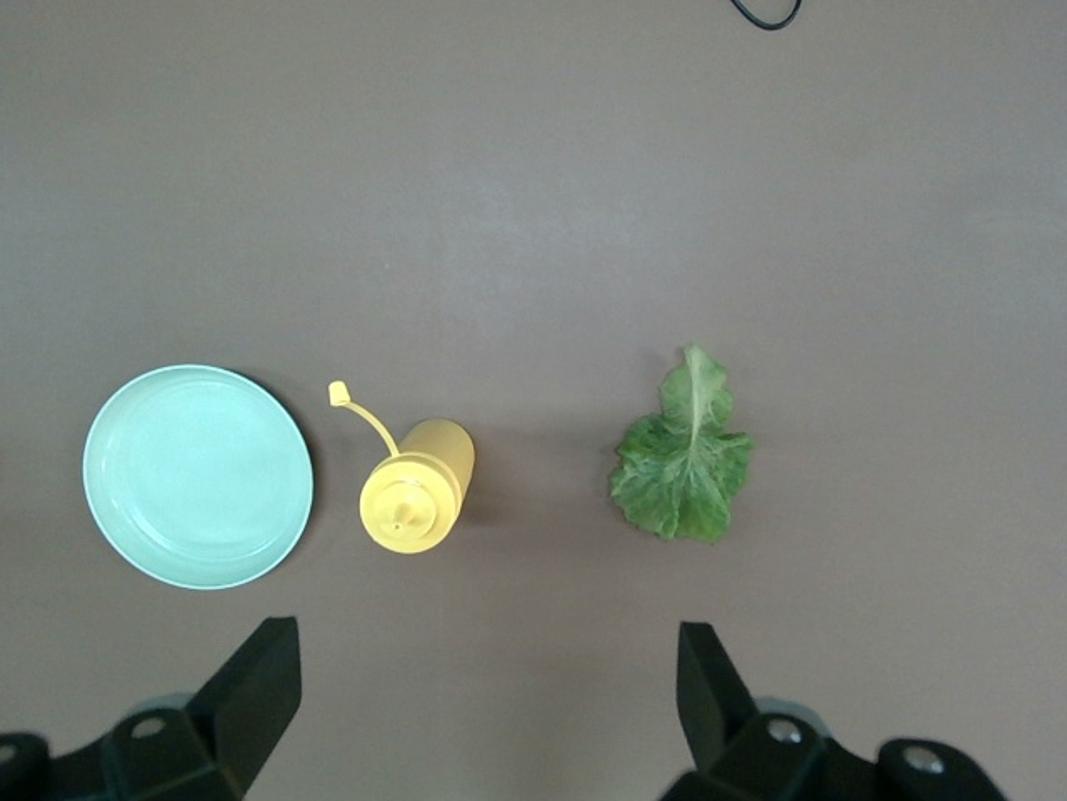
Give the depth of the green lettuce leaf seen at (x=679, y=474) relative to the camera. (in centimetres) Around 55.5 centimetres.
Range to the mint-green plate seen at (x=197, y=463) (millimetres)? It's about 564 millimetres away.
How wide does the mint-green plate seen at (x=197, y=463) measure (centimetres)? Somewhere near 19.5 centimetres.
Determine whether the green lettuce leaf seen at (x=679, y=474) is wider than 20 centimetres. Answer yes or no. No.
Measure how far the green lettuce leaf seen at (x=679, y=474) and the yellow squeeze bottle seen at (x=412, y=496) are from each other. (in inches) It comes to 10.0 inches.
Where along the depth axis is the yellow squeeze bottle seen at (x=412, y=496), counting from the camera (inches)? Somewhere near 15.7 inches.
